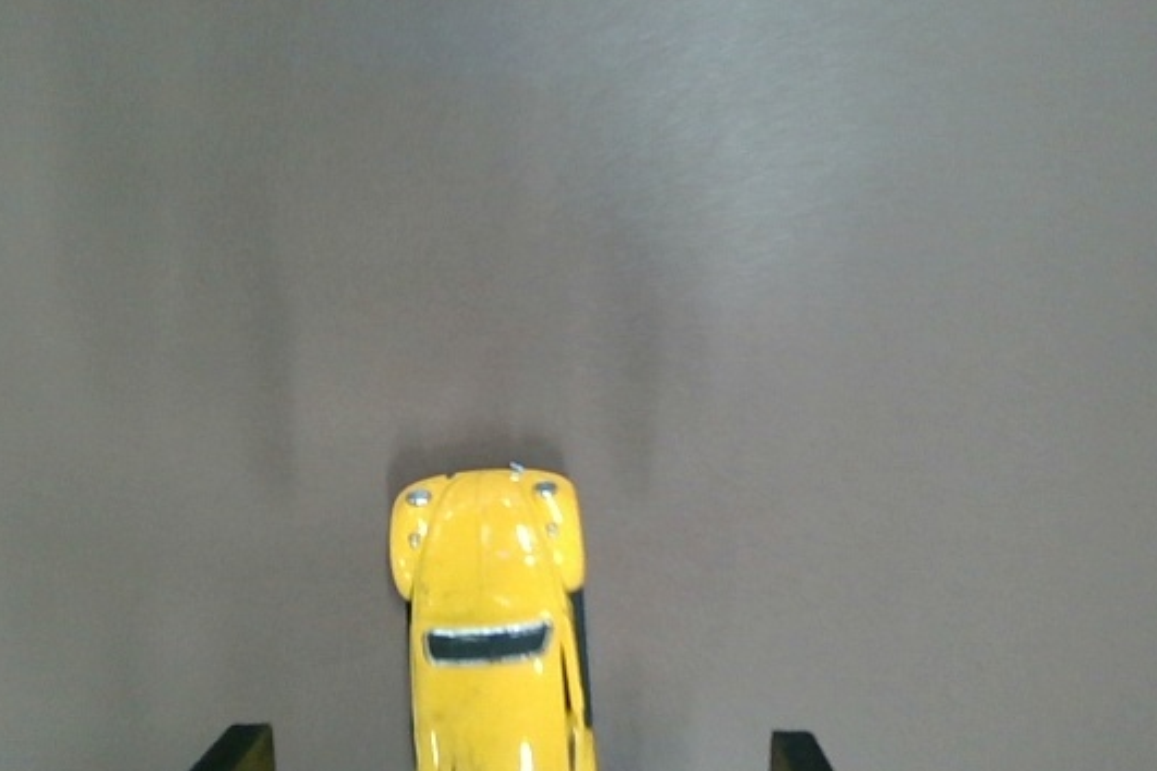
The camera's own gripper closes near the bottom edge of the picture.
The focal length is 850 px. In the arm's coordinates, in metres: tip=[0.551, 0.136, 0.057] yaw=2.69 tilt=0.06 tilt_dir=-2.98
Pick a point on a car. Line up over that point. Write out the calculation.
Car: pixel (495, 669)
Spot straight below the gripper: (530, 692)
Gap right in the image ≈ -0.008 m
Gap up in the image ≈ 0.006 m
Image right, in the arm's axes = (cos(yaw), sin(yaw)) = (cos(2.69), sin(2.69)) = (-0.900, 0.436)
Image up, in the arm's axes = (-sin(yaw), cos(yaw)) = (-0.436, -0.900)
Move = gap right · image right + gap up · image up = -0.008 · (-0.900, 0.436) + 0.006 · (-0.436, -0.900) = (0.005, -0.009) m
Goal = tip + move = (0.551, 0.136) + (0.005, -0.009) = (0.556, 0.127) m
Distance to move = √(0.005² + (-0.009)²) = 0.010 m
Lined up before the move (within 0.02 m)? 0.010 < 0.02, so yes
